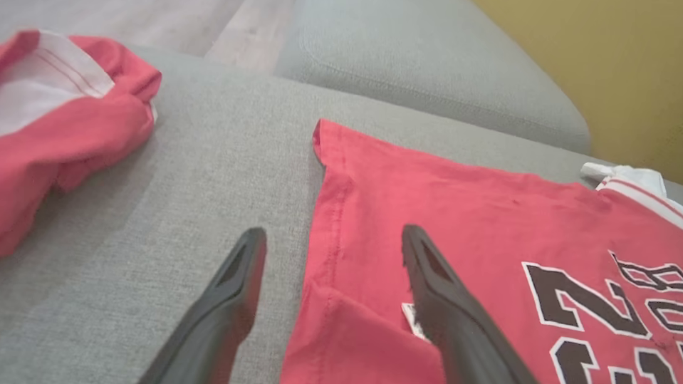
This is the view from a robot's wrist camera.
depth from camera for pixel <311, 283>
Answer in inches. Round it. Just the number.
6

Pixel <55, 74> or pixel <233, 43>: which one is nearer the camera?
pixel <55, 74>

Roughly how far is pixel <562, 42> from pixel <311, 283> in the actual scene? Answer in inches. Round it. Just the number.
36

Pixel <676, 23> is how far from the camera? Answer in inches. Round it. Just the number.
22

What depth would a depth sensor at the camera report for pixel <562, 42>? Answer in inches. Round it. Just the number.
32

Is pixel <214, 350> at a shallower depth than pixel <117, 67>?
yes

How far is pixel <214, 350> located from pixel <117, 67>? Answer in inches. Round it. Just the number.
10

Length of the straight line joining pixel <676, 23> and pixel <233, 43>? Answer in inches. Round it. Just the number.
48

